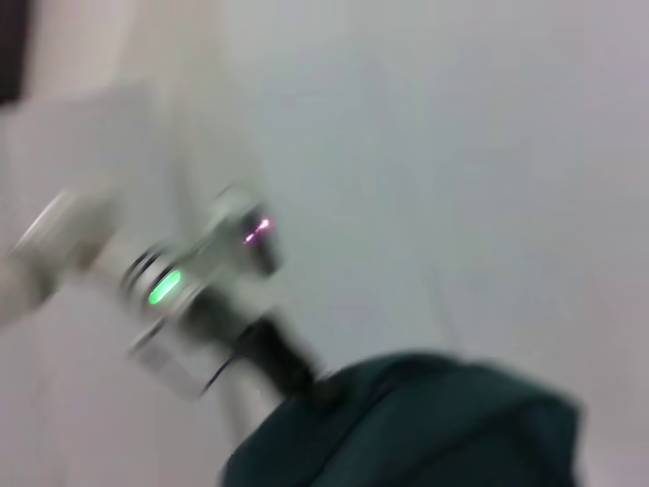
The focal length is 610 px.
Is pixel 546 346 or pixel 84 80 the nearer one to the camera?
pixel 546 346

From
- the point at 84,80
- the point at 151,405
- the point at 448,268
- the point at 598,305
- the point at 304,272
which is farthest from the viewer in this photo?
the point at 84,80

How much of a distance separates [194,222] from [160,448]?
0.535 m

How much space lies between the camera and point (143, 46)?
160.4cm

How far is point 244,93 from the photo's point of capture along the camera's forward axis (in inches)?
45.04

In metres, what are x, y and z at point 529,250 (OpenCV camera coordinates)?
(0.210, 0.005, 0.653)

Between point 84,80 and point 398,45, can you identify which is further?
point 84,80

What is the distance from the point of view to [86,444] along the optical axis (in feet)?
4.593

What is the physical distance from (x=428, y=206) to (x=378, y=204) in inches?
3.97

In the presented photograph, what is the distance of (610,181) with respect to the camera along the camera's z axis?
57.0 cm

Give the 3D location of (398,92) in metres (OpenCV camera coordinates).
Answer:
(0.085, -0.195, 0.786)

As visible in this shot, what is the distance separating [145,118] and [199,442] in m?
0.802

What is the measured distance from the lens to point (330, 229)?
0.968 metres

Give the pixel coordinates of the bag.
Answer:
[426, 427]

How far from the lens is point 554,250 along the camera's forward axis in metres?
0.629

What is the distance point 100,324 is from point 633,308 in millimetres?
1206

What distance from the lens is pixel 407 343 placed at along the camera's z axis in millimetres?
846

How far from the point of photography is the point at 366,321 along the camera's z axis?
0.918 meters
